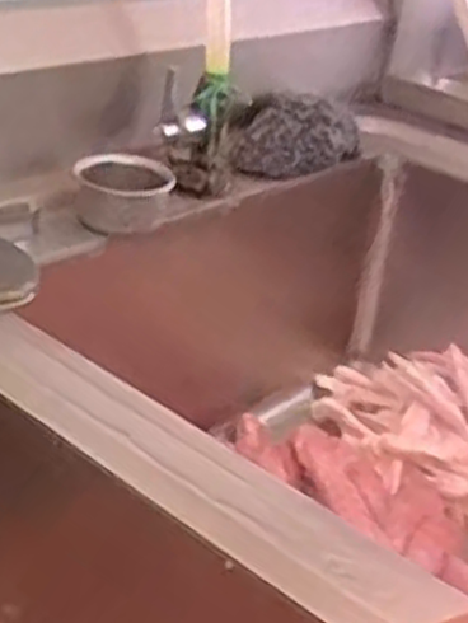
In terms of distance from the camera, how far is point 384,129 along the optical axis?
1.041 meters

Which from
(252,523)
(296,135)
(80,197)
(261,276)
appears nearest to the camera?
(252,523)

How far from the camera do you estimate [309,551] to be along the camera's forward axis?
459mm

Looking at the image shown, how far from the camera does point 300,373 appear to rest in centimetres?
109.8

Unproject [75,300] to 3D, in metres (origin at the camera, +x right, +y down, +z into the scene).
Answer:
(-0.160, -0.011, 1.000)

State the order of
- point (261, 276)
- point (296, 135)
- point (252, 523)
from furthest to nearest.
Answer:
point (261, 276) > point (296, 135) > point (252, 523)

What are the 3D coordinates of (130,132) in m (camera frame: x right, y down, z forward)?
(-0.087, -0.150, 0.841)

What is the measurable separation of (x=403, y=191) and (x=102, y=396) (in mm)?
564

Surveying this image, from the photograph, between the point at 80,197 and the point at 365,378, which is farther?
the point at 365,378

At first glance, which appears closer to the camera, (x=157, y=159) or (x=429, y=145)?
(x=157, y=159)

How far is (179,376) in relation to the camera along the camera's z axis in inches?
42.17

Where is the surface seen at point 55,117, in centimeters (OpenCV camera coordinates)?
(-14.7, -15.9, 82.1)

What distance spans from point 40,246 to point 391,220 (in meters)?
0.435

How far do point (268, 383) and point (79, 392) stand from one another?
1.806 feet

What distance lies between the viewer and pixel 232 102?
0.797 metres

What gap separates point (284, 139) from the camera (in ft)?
2.995

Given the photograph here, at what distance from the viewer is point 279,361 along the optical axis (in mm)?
1081

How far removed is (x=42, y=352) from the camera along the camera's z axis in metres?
0.583

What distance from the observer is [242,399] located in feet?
3.601

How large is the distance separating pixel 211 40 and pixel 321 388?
39.8cm

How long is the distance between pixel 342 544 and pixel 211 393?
2.073ft

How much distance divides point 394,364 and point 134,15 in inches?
16.70
